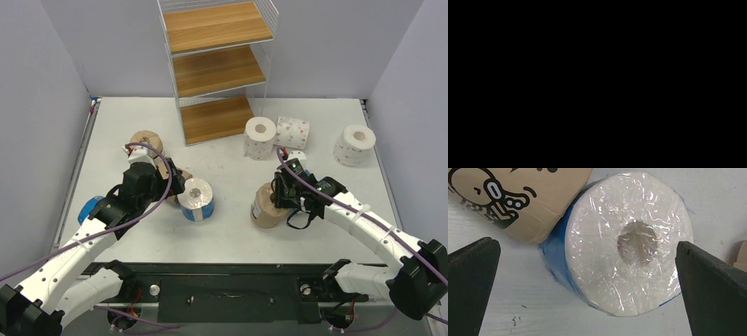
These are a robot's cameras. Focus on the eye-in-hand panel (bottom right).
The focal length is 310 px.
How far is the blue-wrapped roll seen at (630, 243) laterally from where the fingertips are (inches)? Right 1.2 in.
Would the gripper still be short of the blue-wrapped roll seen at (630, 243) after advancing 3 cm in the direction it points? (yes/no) Yes.
